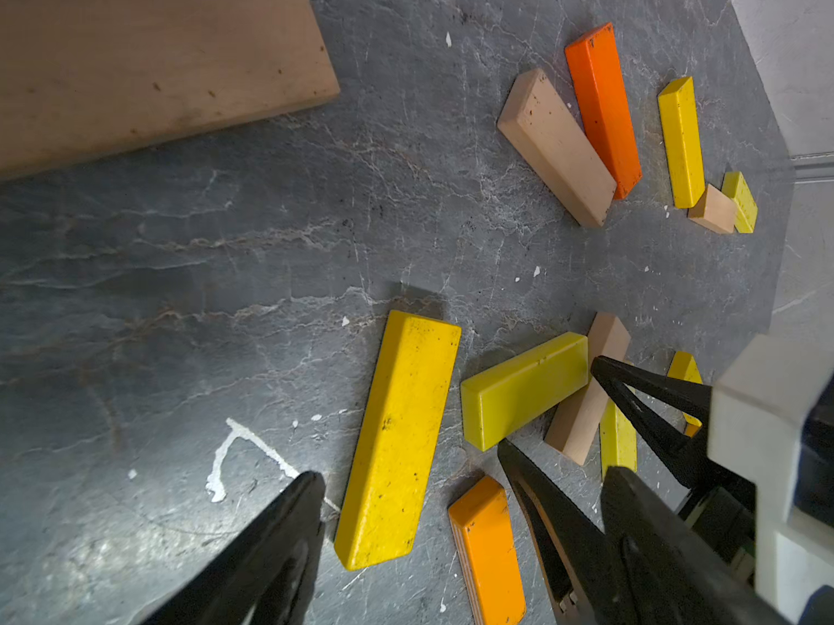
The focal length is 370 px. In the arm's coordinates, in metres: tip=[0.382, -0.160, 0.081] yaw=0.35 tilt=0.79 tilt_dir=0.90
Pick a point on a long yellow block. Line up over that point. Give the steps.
Long yellow block: pixel (397, 441)
Going straight down, the gripper lands at: (368, 425)
Error right in the image ≈ 0.011 m
Error up in the image ≈ -0.008 m
Image right, in the arm's axes = (cos(yaw), sin(yaw)) = (cos(0.35), sin(0.35)) = (0.939, 0.343)
Image up, in the arm's axes = (-sin(yaw), cos(yaw)) = (-0.343, 0.939)
Move = error right × image right + error up × image up = 0.011 × (0.939, 0.343) + (-0.008) × (-0.343, 0.939) = (0.013, -0.004) m
Target = tip + move = (0.382, -0.160) + (0.013, -0.004) = (0.395, -0.164) m
Distance to move = √(0.013² + (-0.004)²) = 0.014 m
Lined up before the move (within 0.02 m)? 0.014 < 0.02, so yes
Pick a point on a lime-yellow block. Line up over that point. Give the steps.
Lime-yellow block: pixel (524, 389)
Going straight down, the gripper lands at: (368, 425)
Error right in the image ≈ 0.080 m
Error up in the image ≈ -0.005 m, after correcting for the viewing angle (in raw pixels, the point is above the landing spot)
Image right, in the arm's axes = (cos(yaw), sin(yaw)) = (cos(0.35), sin(0.35)) = (0.939, 0.343)
Image up, in the arm's axes = (-sin(yaw), cos(yaw)) = (-0.343, 0.939)
Move = error right × image right + error up × image up = 0.080 × (0.939, 0.343) + (-0.005) × (-0.343, 0.939) = (0.077, 0.023) m
Target = tip + move = (0.382, -0.160) + (0.077, 0.023) = (0.459, -0.137) m
Distance to move = √(0.077² + 0.023²) = 0.080 m
Lined up before the move (within 0.02 m)? 0.080 ≥ 0.02, so no
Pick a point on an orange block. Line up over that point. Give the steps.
Orange block: pixel (487, 556)
Going straight down, the gripper lands at: (368, 425)
Error right in the image ≈ 0.063 m
Error up in the image ≈ -0.082 m
Image right, in the arm's axes = (cos(yaw), sin(yaw)) = (cos(0.35), sin(0.35)) = (0.939, 0.343)
Image up, in the arm's axes = (-sin(yaw), cos(yaw)) = (-0.343, 0.939)
Move = error right × image right + error up × image up = 0.063 × (0.939, 0.343) + (-0.082) × (-0.343, 0.939) = (0.087, -0.055) m
Target = tip + move = (0.382, -0.160) + (0.087, -0.055) = (0.469, -0.215) m
Distance to move = √(0.087² + (-0.055)²) = 0.103 m
Lined up before the move (within 0.02 m)? 0.103 ≥ 0.02, so no
